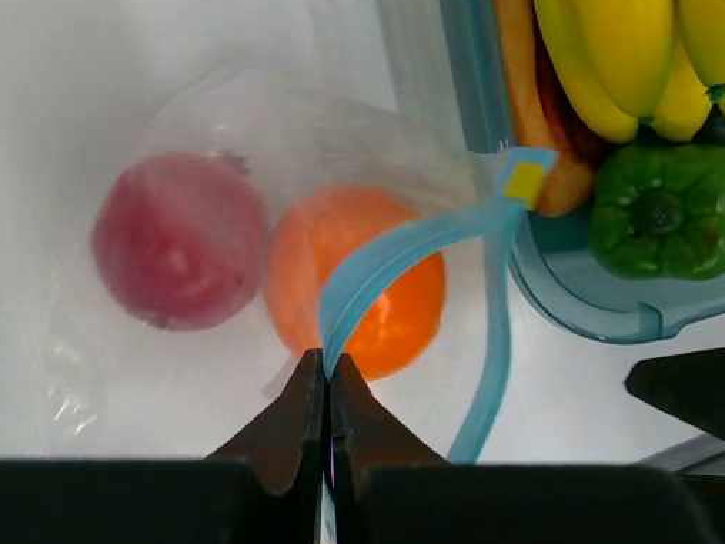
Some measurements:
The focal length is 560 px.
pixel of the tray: (550,299)
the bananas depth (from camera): 22.4 cm
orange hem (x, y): not in frame
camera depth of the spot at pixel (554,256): 33.3 cm
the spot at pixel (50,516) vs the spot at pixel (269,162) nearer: the spot at pixel (50,516)
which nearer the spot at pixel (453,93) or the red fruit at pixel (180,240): the red fruit at pixel (180,240)
